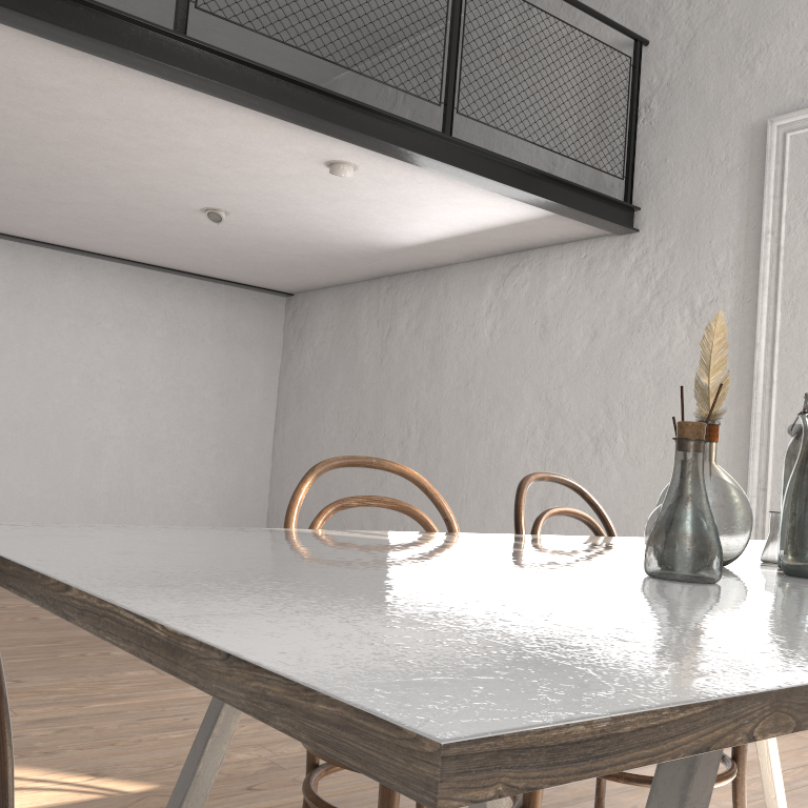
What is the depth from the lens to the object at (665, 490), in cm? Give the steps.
Opposite edges: (683, 387), (645, 532)
True size parallel to the image plane ~ 22.1 cm
Size in the image = sqrt((683 - 645)**2 + (532 - 387)**2) = 150 px
Focal length ~ 930 px
Depth = focal length * true size / size in the image = 930 * 22.1 / 150 = 137.0 cm
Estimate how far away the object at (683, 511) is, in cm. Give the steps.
Opposite edges: (694, 421), (681, 581)
True size parallel to the image plane ~ 21.6 cm
Size in the image = sqrt((694 - 681)**2 + (581 - 421)**2) = 161 px
Depth = focal length * true size / size in the image = 930 * 21.6 / 161 = 124.8 cm
